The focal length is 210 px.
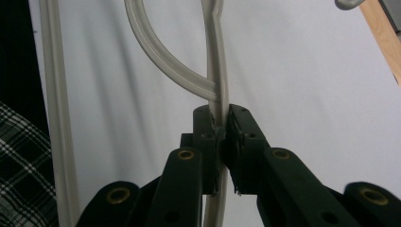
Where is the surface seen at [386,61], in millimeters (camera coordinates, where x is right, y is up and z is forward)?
(313, 87, 342)

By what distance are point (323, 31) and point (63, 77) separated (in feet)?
1.210

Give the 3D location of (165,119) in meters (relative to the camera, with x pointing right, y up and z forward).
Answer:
(-0.038, -0.006, 0.232)

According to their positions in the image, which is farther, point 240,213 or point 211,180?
point 240,213

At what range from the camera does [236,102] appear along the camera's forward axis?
258 millimetres

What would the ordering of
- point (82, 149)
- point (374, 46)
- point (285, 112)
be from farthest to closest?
point (374, 46) > point (285, 112) > point (82, 149)

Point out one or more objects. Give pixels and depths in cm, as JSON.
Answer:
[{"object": "pale bar", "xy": [217, 95], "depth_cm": 8.9}]

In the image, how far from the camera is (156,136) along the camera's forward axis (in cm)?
22.4

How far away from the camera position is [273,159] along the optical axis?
0.211 ft

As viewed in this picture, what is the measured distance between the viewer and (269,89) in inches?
10.79

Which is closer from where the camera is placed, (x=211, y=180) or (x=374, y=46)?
(x=211, y=180)

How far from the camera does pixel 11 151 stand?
23.6cm

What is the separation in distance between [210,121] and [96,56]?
0.202 m

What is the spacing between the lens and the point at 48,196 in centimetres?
23.7

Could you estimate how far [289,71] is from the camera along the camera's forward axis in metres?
0.289

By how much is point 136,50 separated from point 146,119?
85mm

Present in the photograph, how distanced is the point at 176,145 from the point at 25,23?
0.951ft

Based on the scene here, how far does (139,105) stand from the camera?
0.228 metres
